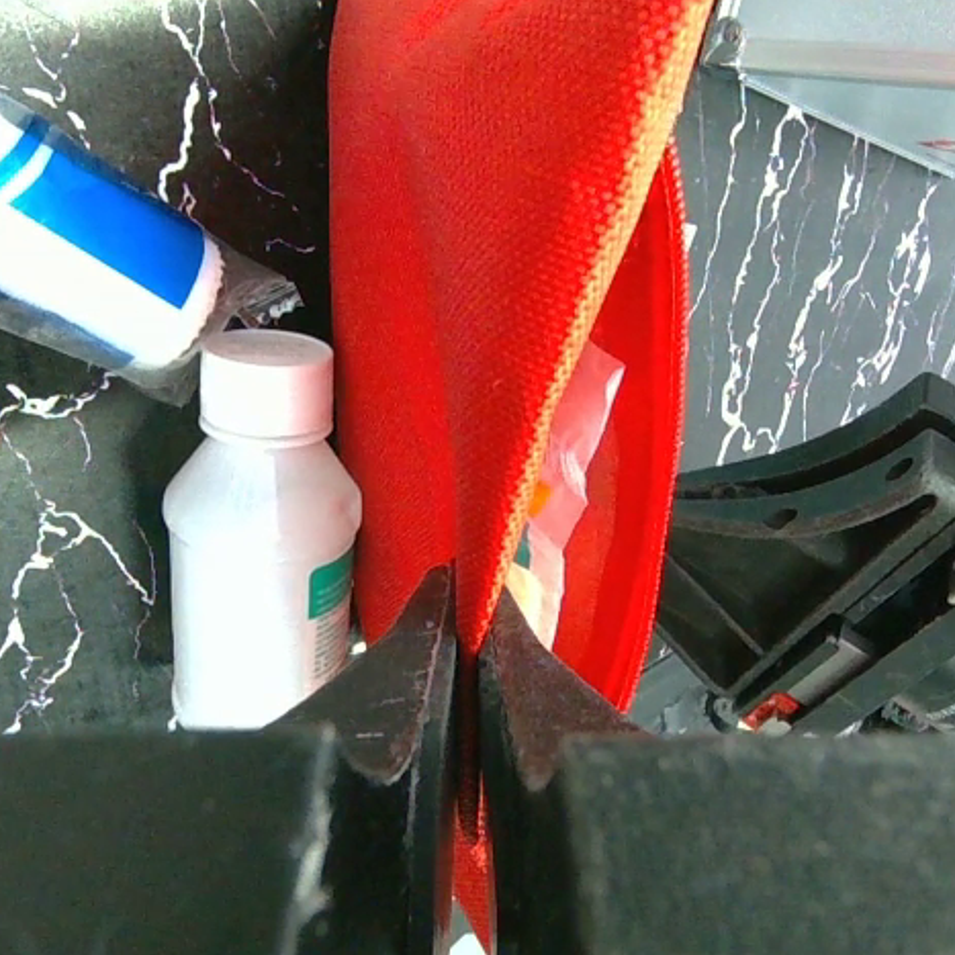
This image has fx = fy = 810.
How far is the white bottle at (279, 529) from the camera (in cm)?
17.7
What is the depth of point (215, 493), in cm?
16.9
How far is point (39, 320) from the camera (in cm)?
14.2
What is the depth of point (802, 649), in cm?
22.1
